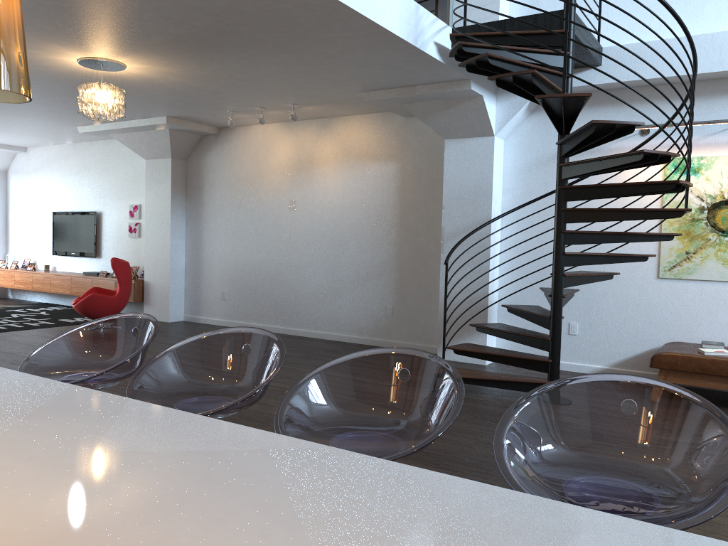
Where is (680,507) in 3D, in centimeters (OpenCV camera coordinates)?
(67, 50, 134)

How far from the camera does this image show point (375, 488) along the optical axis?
1225 mm

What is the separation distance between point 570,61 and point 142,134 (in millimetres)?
6610

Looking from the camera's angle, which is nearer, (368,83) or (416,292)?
(368,83)

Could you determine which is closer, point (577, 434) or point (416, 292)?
point (577, 434)

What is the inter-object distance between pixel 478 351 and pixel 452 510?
4758 millimetres

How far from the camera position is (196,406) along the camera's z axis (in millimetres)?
2068

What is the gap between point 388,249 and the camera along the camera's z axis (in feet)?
26.3

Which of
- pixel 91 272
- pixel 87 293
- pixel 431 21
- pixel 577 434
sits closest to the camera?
pixel 577 434

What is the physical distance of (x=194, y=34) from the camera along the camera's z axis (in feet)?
16.9

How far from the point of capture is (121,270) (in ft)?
29.2

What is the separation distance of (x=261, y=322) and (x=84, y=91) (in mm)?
4215

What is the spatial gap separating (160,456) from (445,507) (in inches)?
24.8

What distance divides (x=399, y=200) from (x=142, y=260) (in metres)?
4.98

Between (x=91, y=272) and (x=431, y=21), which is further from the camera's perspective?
(x=91, y=272)

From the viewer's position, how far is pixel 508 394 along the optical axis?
5703mm

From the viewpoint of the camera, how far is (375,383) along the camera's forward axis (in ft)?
6.34

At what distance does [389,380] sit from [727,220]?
5385 mm

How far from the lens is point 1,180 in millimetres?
12620

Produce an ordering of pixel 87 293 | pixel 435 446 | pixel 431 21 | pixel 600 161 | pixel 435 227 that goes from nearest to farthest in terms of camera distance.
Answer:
pixel 435 446, pixel 600 161, pixel 431 21, pixel 435 227, pixel 87 293

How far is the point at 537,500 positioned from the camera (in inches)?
46.8

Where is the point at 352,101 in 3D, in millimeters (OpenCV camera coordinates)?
(-138, -2025, 7435)

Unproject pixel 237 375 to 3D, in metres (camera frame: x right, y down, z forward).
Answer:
(-0.45, 0.37, 2.26)
